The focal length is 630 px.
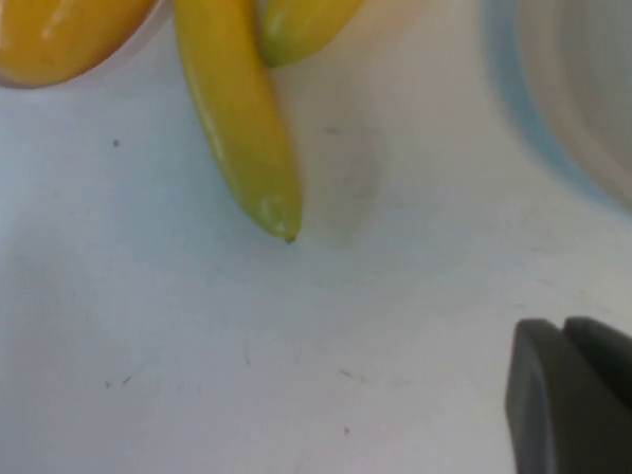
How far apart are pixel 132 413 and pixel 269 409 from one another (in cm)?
7.2

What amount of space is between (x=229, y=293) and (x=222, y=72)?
0.335ft

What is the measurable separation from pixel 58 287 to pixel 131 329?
0.163 ft

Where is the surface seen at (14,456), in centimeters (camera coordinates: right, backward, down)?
(-15.8, -33.3, 11.5)

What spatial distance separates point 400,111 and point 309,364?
0.120 meters

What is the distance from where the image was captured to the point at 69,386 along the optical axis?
0.325 meters

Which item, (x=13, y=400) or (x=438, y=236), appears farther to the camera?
(x=13, y=400)

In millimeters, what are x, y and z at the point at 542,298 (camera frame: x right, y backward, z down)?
(94, -267, 26)

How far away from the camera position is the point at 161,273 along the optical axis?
12.32 inches

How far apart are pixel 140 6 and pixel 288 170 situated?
0.382 ft

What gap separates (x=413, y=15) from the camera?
11.21 inches

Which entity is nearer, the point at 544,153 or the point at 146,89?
the point at 544,153

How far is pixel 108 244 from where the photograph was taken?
1.065 feet

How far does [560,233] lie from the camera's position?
0.267 metres

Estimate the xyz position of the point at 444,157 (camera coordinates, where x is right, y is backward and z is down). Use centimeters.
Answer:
(5.5, -27.5, -3.4)

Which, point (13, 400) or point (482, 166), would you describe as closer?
point (482, 166)

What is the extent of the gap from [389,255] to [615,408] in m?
0.196

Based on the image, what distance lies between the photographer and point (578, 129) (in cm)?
27.4

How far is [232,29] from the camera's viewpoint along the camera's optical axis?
269 millimetres

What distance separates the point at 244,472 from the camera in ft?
0.963

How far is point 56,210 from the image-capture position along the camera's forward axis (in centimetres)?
33.7
